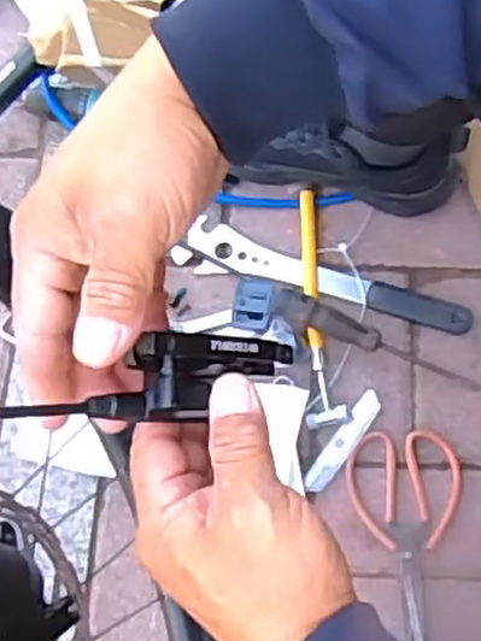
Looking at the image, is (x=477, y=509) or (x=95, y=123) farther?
(x=477, y=509)

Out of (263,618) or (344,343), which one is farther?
(344,343)

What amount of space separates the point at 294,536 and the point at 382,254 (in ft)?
1.858

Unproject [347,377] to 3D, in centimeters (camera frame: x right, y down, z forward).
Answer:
(10.6, 5.6, 83.2)

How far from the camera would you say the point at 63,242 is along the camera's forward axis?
0.346 metres

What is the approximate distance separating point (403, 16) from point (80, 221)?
15.0 cm

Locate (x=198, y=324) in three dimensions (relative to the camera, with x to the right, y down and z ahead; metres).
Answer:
(-0.042, 0.004, 0.865)

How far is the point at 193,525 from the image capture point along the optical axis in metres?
0.355

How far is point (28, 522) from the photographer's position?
526mm

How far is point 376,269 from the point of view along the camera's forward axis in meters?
0.871

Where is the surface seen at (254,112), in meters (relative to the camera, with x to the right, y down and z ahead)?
(0.006, -0.089, 0.355)

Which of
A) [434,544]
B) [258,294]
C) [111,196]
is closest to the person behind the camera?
[111,196]

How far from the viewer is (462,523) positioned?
797mm

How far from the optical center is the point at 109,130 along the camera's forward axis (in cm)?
33.5

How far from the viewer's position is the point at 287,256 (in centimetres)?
87.5

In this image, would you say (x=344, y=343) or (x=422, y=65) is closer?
(x=422, y=65)

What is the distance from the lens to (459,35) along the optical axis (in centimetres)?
33.1

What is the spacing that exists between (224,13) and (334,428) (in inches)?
21.58

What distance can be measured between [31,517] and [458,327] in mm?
476

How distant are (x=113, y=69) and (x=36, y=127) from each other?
168 mm

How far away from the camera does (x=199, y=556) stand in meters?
0.346

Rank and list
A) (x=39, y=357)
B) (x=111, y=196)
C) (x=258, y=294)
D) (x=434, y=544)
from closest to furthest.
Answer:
(x=111, y=196) → (x=39, y=357) → (x=434, y=544) → (x=258, y=294)

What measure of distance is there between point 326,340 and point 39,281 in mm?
512
